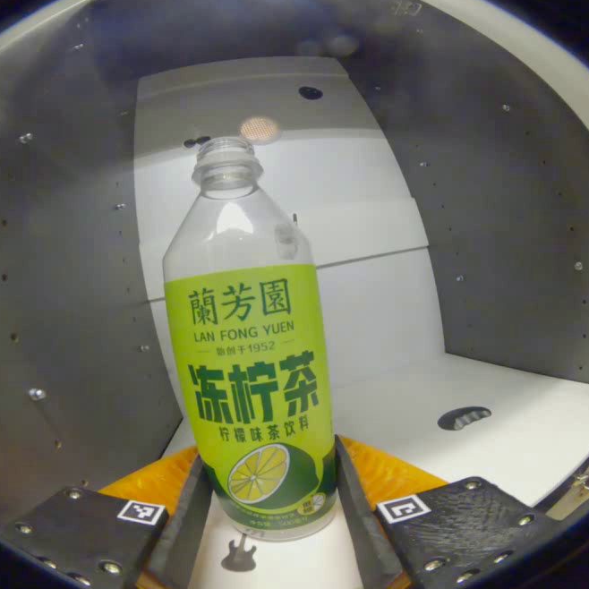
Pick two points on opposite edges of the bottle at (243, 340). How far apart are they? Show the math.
Real size ≈ 5.4 cm
Edges: (173, 350), (323, 330)
Size in pixels = sqrt((323 - 173)^2 + (350 - 330)^2) = 151 px
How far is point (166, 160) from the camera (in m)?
0.337
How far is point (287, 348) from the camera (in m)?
0.090
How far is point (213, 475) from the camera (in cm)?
9.5
